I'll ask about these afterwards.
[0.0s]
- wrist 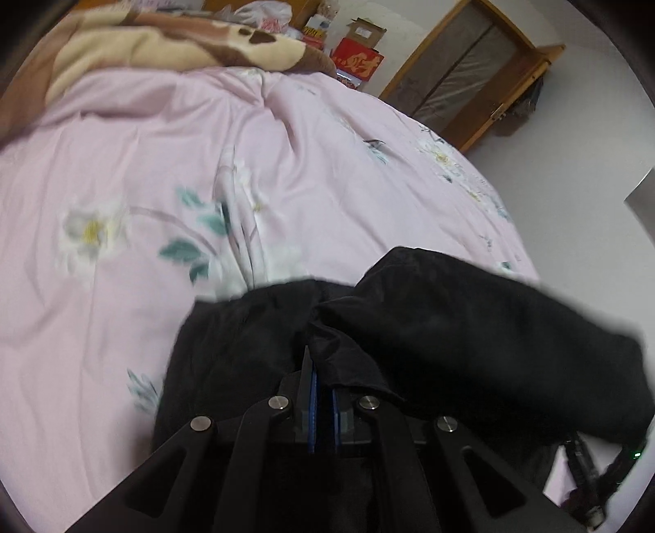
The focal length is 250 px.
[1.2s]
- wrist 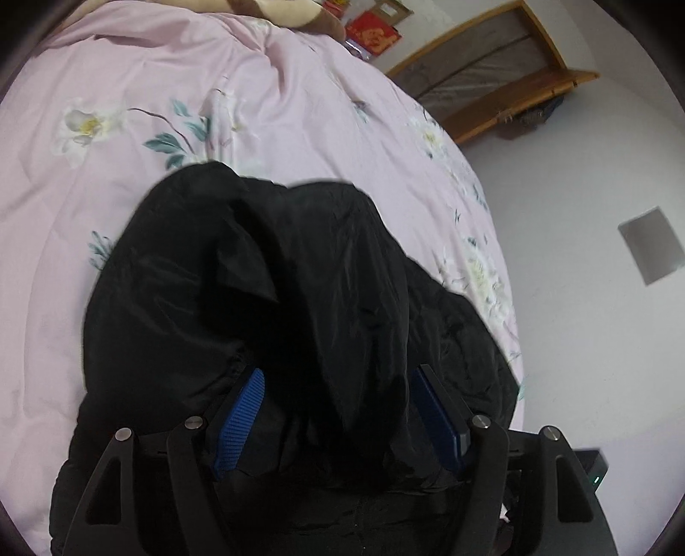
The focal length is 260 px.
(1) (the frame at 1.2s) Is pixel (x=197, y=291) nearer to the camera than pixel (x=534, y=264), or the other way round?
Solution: pixel (x=197, y=291)
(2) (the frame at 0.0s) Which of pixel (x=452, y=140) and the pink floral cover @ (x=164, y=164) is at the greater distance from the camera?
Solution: pixel (x=452, y=140)
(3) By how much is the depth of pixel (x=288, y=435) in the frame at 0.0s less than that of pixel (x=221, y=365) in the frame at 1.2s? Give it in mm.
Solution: 72 mm
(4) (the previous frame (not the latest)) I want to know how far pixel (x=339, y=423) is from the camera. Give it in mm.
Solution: 71 mm
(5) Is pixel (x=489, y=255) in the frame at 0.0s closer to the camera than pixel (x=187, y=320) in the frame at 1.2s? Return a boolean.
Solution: false
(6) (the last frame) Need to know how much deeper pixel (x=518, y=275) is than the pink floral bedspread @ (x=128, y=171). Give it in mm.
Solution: 1099 mm
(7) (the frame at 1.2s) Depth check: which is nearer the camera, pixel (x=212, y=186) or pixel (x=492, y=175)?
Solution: pixel (x=212, y=186)
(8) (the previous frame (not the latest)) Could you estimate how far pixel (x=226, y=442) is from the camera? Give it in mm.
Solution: 62 mm
